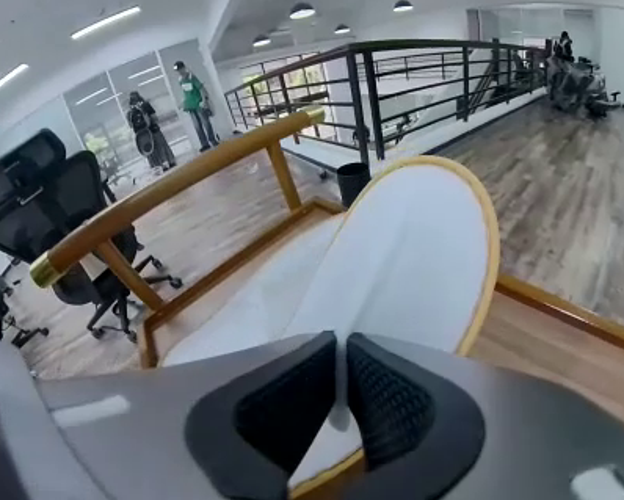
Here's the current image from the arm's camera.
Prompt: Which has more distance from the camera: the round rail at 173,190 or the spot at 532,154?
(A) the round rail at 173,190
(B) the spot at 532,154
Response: B

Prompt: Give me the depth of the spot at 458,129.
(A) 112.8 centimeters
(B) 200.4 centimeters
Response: B

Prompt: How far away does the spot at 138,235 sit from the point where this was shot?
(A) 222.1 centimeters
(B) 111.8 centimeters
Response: A

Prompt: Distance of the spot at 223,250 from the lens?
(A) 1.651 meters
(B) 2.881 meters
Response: A

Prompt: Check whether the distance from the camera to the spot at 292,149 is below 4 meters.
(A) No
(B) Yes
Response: B

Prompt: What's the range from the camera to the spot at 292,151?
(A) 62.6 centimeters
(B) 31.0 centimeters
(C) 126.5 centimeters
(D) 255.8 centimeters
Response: D

